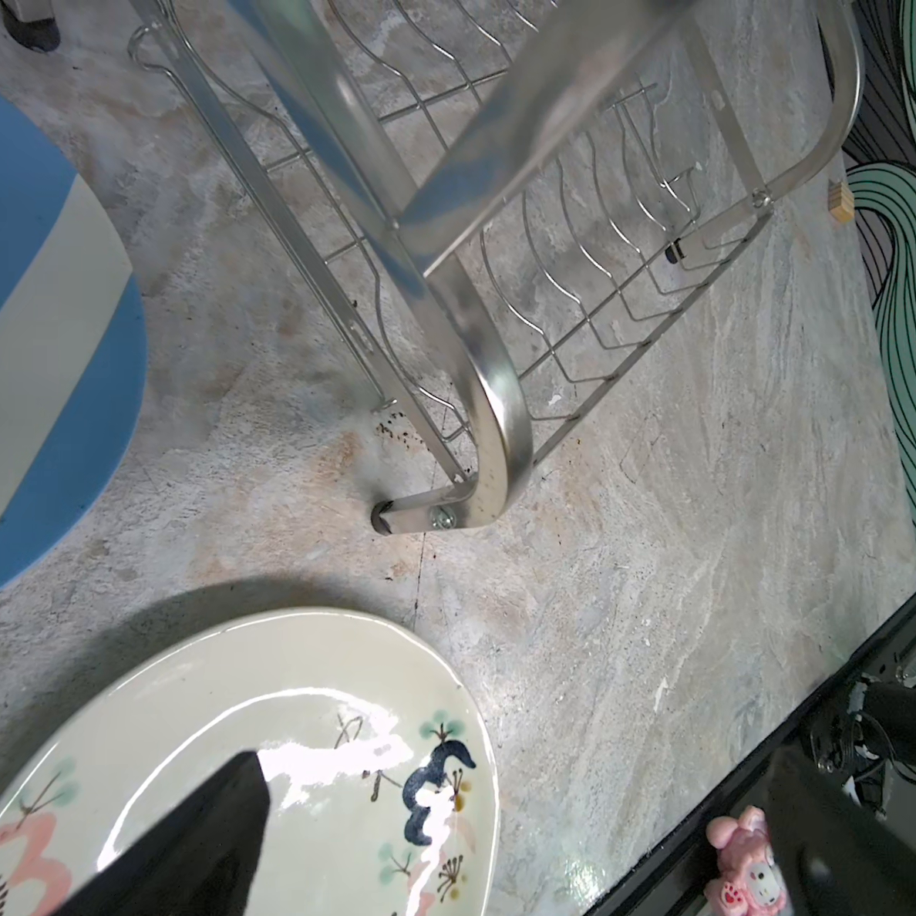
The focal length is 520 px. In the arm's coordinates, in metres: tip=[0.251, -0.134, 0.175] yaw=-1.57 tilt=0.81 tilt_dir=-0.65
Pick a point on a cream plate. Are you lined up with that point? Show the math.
Cream plate: at (323, 688)
Where the gripper would land if it went straight down: (315, 653)
Gap right in the image ≈ 0.006 m
Gap up in the image ≈ -0.016 m
Image right, in the arm's axes = (cos(yaw), sin(yaw)) = (cos(-1.57), sin(-1.57)) = (0.001, -1.000)
Image up, in the arm's axes = (-sin(yaw), cos(yaw)) = (1.000, 0.001)
Move = gap right × image right + gap up × image up = 0.006 × (0.001, -1.000) + (-0.016) × (1.000, 0.001) = (-0.016, -0.006) m
Goal = tip + move = (0.251, -0.134) + (-0.016, -0.006) = (0.235, -0.140) m
Length of the move = √((-0.016)² + (-0.006)²) = 0.017 m
Lined up (within 0.02 m)? 0.017 < 0.02, so yes
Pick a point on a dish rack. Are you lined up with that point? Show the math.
Dish rack: at (503, 261)
Where the gripper would land if it went straight down: (315, 653)
Gap right in the image ≈ 0.103 m
Gap up in the image ≈ 0.206 m
Image right, in the arm's axes = (cos(yaw), sin(yaw)) = (cos(-1.57), sin(-1.57)) = (0.001, -1.000)
Image up, in the arm's axes = (-sin(yaw), cos(yaw)) = (1.000, 0.001)
Move = gap right × image right + gap up × image up = 0.103 × (0.001, -1.000) + 0.206 × (1.000, 0.001) = (0.206, -0.103) m
Goal = tip + move = (0.251, -0.134) + (0.206, -0.103) = (0.457, -0.237) m
Length of the move = √(0.206² + (-0.103)²) = 0.230 m
Lined up (within 0.02 m)? 0.230 ≥ 0.02, so no
